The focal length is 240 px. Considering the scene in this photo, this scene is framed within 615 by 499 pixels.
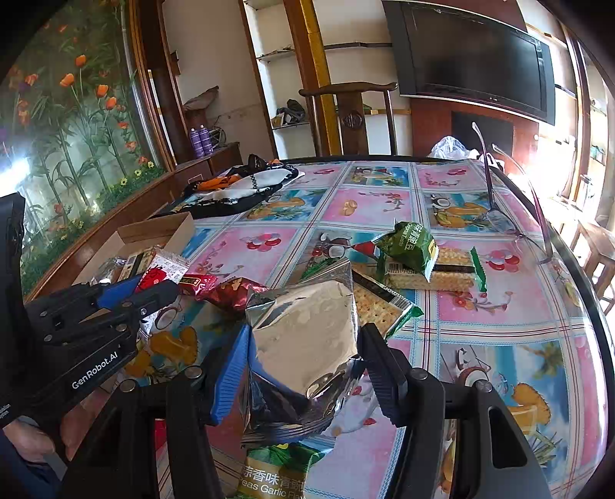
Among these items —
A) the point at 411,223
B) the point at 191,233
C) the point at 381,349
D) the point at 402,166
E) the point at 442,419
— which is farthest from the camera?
the point at 402,166

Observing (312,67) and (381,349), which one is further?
(312,67)

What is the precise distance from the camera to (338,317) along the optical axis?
4.44 inches

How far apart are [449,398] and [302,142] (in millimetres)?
1635

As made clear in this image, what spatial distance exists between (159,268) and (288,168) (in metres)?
0.355

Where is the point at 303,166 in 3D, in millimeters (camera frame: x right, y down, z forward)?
(1, -256, 572)

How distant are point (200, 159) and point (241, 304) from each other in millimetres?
1529

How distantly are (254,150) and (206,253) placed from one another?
158.1 centimetres

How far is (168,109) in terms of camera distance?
3.883 feet

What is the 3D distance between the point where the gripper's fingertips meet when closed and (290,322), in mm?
20

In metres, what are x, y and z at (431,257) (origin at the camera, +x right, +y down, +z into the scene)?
(0.116, -0.007, 0.192)

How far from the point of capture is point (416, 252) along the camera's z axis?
0.182 meters

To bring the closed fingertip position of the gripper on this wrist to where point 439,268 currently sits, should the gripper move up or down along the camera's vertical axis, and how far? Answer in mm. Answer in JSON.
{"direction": "up", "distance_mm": 33}

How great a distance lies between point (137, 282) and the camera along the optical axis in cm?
15.7

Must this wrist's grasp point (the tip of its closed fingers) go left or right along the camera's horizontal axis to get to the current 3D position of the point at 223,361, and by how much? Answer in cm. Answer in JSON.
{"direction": "left", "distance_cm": 3.2}

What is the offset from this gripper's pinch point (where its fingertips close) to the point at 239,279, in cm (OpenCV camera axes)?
(-5.9, -2.4, 8.1)

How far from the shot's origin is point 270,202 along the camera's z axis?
1.382ft

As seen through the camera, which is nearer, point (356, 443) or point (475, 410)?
point (475, 410)

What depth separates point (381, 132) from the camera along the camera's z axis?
130.8cm

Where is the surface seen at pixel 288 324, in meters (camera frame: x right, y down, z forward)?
(-0.007, 0.029, 0.112)

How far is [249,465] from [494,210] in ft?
1.289

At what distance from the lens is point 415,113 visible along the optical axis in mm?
1133

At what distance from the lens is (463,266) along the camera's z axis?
18.4 centimetres

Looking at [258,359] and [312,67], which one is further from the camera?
[312,67]

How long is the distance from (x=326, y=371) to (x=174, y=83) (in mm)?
1818

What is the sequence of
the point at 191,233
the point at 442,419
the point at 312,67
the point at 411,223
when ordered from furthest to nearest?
1. the point at 312,67
2. the point at 191,233
3. the point at 411,223
4. the point at 442,419

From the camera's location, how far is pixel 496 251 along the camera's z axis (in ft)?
0.684
